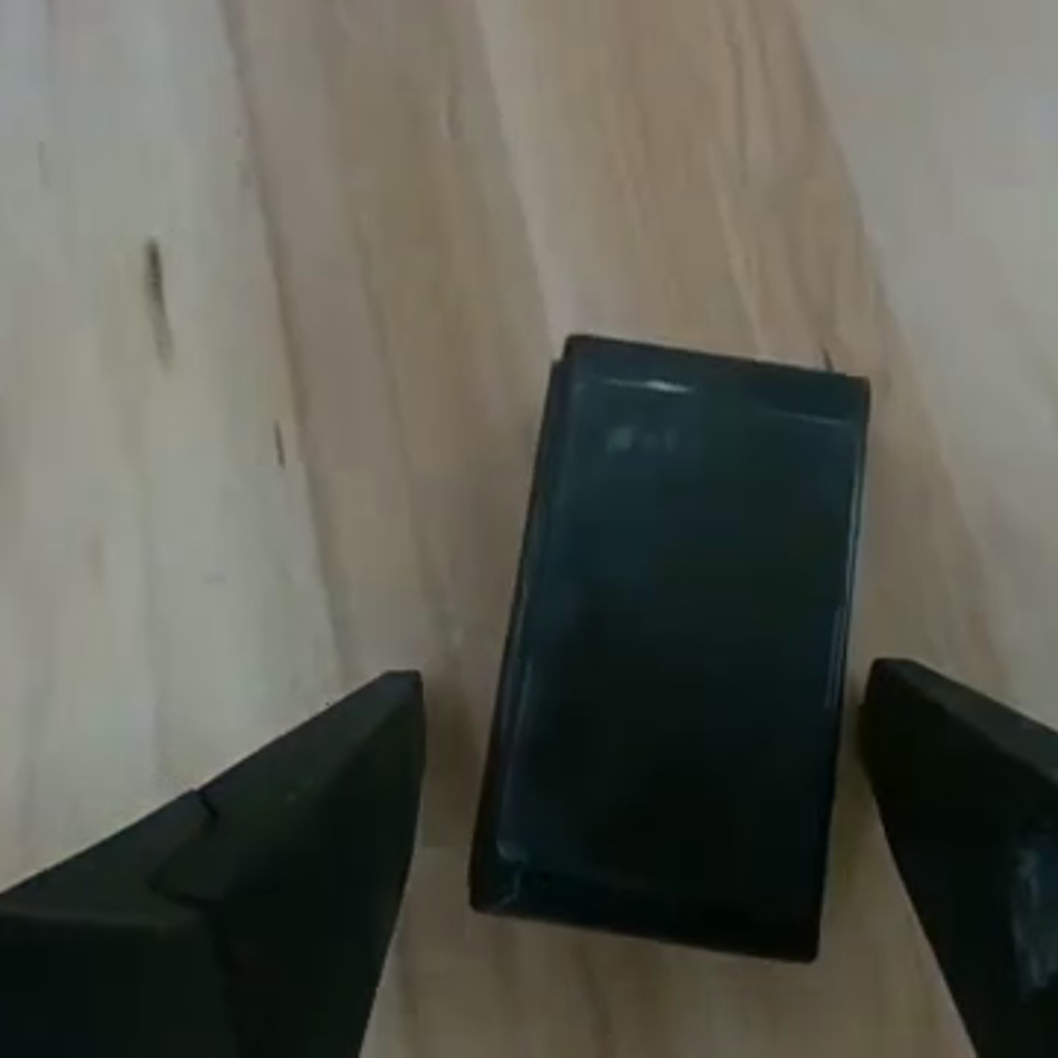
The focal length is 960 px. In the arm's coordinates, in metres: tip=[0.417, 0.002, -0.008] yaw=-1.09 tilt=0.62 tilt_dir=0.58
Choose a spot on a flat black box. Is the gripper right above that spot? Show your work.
Flat black box: pixel (674, 648)
Spot straight below the gripper: (658, 704)
Gap right in the image ≈ 0.001 m
Gap up in the image ≈ 0.004 m
Image right, in the arm's axes = (cos(yaw), sin(yaw)) = (cos(-1.09), sin(-1.09)) = (0.462, -0.887)
Image up, in the arm's axes = (-sin(yaw), cos(yaw)) = (0.887, 0.462)
Move = gap right · image right + gap up · image up = 0.001 · (0.462, -0.887) + 0.004 · (0.887, 0.462) = (0.004, 0.001) m
Goal = tip + move = (0.417, 0.002) + (0.004, 0.001) = (0.421, 0.003) m
Distance to move = √(0.004² + 0.001²) = 0.004 m
Lined up (within 0.02 m)? 0.004 < 0.02, so yes
